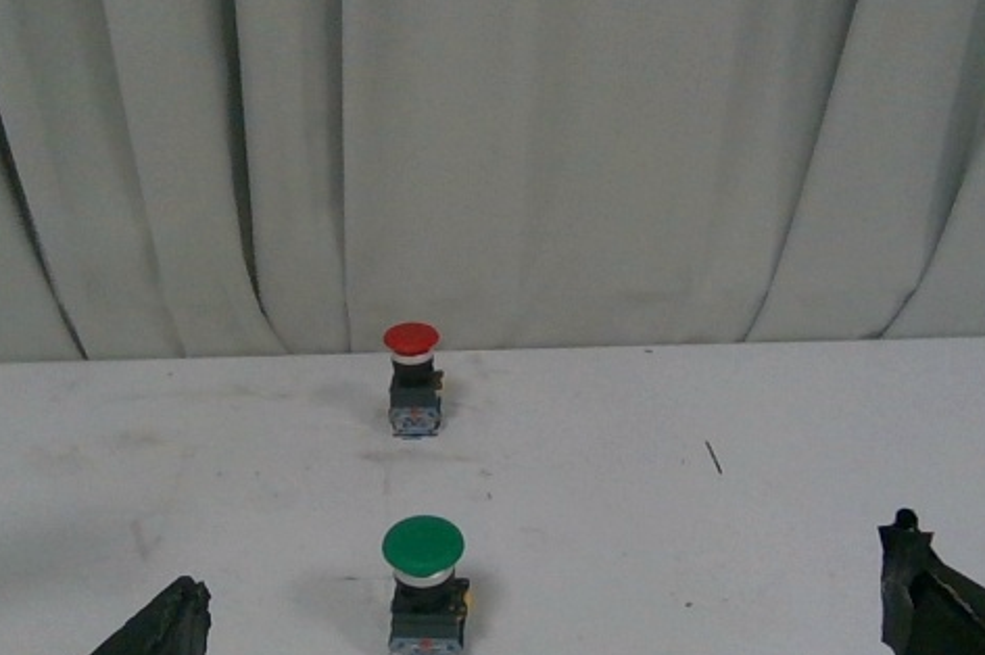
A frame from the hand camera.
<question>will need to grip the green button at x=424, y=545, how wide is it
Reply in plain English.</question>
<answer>About 3.8 centimetres, judging by the image.</answer>
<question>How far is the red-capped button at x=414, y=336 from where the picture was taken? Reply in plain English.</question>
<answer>Maybe 57.3 centimetres.</answer>
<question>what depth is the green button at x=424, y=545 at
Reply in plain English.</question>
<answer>About 38.7 centimetres.</answer>
